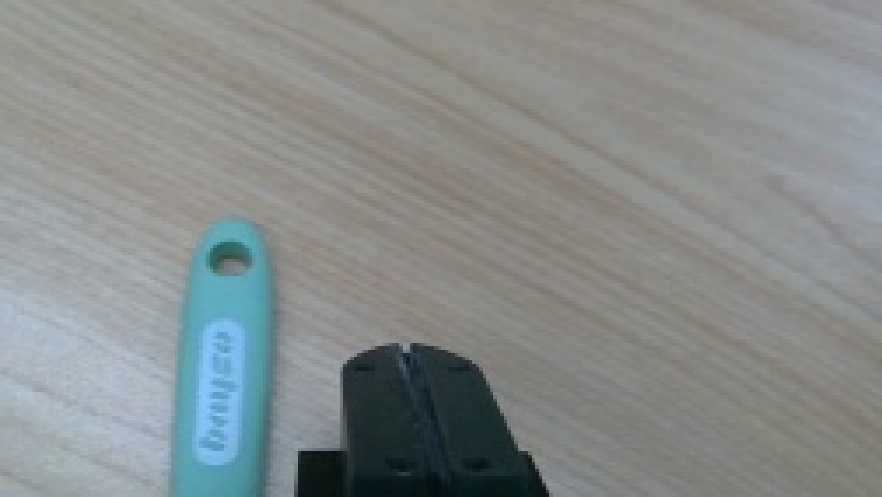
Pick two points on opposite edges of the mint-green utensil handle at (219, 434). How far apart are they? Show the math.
Real span ≈ 1.5 cm
Opposite edges: (171, 431), (262, 437)
Apparent span = √((262 − 171)² + (437 − 431)²) = 91 px
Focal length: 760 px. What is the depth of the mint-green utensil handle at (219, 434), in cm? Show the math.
Depth = focal length × real span ÷ apparent span = 760 × 1.5 ÷ 91 = 12.5 cm
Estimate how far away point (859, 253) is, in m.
0.149
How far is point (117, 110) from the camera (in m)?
0.149
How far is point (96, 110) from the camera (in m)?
0.149
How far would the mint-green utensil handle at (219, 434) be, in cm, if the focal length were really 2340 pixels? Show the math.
Depth = focal length × real span ÷ apparent span = 2340 × 1.5 ÷ 91 = 38.6 cm
